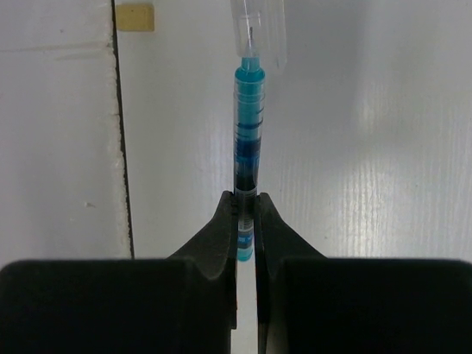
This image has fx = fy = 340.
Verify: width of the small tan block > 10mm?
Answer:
Yep.
